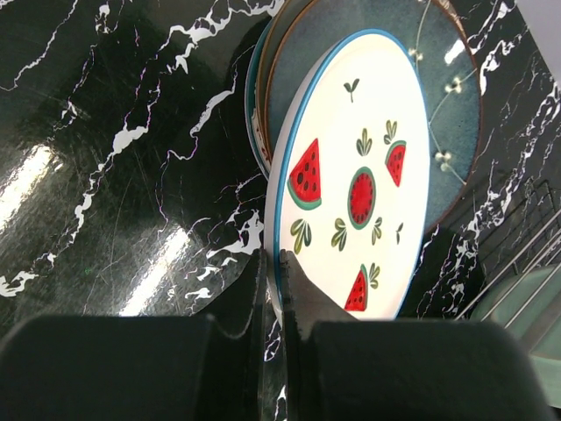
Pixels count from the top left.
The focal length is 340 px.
### Along the optical axis, what's the offset from the spot at [170, 32] to the spot at [500, 163]? Tell me briefly.
About 19.3 cm further away.

### Depth estimate for the spot at [336, 113], please. Tell me briefly.
Looks like 18.6 cm.

### I want to know how far the spot at [494, 158] is from the camera. Tell me briefly.
About 43.4 cm.

